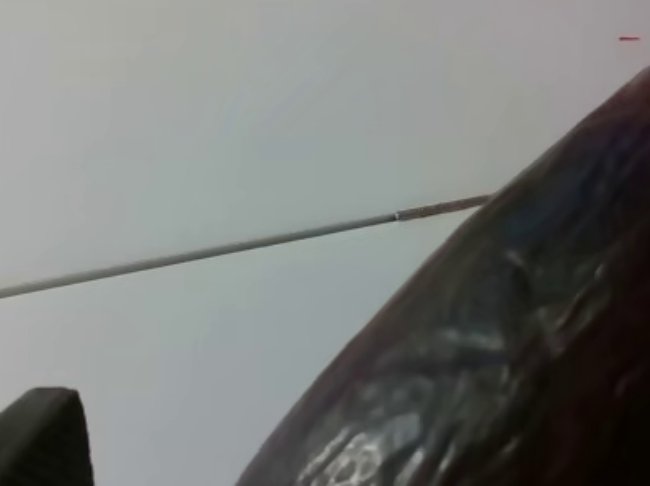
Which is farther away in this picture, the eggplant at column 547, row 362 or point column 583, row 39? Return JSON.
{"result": "point column 583, row 39"}
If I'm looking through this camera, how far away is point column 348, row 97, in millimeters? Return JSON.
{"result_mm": 428}
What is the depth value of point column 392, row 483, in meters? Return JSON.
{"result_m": 0.100}
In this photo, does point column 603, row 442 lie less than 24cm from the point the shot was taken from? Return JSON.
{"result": true}
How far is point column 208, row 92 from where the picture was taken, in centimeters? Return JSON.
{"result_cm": 41.9}
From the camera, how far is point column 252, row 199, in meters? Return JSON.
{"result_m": 0.406}
